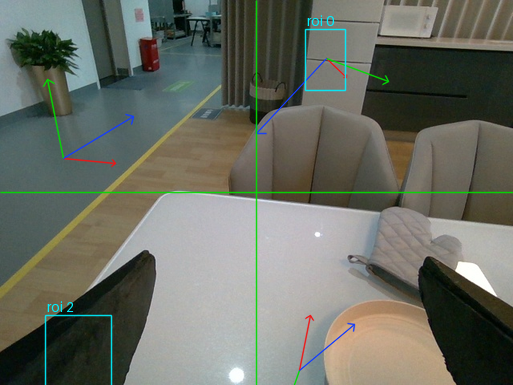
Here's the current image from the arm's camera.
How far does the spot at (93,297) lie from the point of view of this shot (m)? about 0.077 m
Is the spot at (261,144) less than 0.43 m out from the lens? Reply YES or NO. NO
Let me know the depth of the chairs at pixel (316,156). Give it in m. about 0.866 m
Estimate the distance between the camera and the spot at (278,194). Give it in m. about 0.900 m
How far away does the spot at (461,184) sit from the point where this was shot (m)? about 0.810 m
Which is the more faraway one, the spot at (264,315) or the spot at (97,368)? the spot at (264,315)
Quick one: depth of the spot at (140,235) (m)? about 0.680 m
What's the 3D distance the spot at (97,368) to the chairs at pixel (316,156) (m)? about 0.834 m
